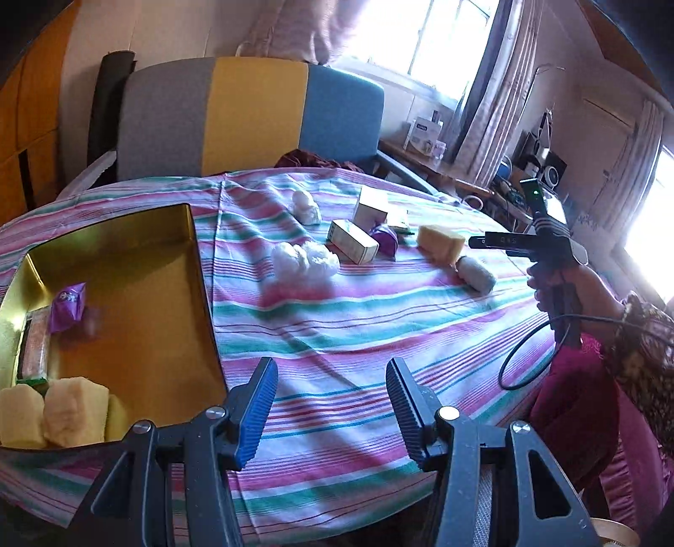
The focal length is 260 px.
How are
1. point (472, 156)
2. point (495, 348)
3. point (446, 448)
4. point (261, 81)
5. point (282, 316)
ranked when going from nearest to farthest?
point (446, 448), point (282, 316), point (495, 348), point (261, 81), point (472, 156)

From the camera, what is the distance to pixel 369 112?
0.93 m

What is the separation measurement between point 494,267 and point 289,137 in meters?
0.86

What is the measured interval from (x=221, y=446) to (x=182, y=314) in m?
0.20

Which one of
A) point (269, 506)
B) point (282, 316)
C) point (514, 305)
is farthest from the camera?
point (514, 305)

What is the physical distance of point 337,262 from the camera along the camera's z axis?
0.29m

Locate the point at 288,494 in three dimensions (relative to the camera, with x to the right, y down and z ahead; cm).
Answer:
(-3.0, 14.1, 14.0)

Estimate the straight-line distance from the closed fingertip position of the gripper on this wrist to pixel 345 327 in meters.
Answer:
0.13

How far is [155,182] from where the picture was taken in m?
0.41

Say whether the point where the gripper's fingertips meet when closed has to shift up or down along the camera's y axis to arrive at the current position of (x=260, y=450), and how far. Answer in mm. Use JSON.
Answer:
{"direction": "down", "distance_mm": 79}

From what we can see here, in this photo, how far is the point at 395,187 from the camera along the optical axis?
660mm

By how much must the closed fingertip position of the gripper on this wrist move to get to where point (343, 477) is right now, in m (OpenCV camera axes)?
(0.009, 0.103, 0.027)

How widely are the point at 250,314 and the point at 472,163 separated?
181.3 centimetres

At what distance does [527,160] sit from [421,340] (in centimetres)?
265.9

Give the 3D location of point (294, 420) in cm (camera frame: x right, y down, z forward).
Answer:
(-2.9, 9.8, 18.1)

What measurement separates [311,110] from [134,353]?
1032 mm

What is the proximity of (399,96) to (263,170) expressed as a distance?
1170 mm

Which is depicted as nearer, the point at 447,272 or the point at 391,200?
the point at 447,272

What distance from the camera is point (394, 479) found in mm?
162

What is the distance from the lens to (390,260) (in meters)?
0.38

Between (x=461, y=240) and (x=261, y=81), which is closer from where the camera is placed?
(x=461, y=240)

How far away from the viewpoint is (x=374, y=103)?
2.993 ft

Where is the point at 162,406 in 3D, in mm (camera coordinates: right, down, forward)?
(-135, 90, 160)

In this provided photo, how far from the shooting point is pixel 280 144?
882 mm

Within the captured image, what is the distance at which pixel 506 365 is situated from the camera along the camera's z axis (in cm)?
27.6

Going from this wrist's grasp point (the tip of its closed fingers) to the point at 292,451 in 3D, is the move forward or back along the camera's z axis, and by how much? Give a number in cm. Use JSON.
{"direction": "forward", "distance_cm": 3.3}

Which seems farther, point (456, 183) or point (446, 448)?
point (456, 183)
